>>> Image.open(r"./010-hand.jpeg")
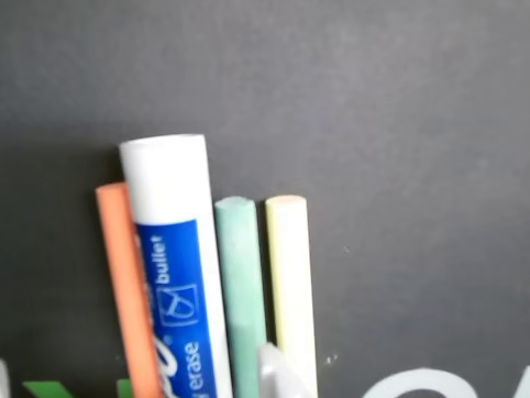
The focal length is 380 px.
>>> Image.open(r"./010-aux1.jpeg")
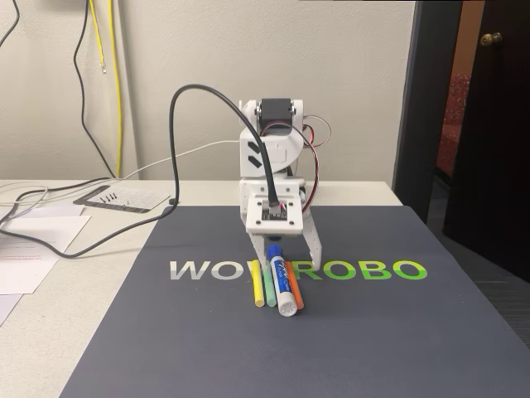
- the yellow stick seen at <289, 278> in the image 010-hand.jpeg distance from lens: 9.1 cm
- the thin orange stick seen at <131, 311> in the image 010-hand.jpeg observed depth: 8.9 cm
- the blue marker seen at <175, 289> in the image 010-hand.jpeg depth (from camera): 8.0 cm
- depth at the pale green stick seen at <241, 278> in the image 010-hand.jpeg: 9.0 cm
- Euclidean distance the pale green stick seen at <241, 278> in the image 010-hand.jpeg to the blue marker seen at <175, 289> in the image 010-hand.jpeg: 1.7 cm
